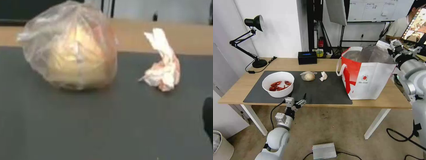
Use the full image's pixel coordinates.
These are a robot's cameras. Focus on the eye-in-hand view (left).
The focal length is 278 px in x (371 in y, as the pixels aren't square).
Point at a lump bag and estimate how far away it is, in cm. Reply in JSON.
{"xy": [68, 47], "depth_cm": 32.1}
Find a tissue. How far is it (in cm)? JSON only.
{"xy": [161, 68], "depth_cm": 37.7}
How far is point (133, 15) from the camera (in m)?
3.030
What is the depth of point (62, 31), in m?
0.330
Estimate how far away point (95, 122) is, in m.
0.295
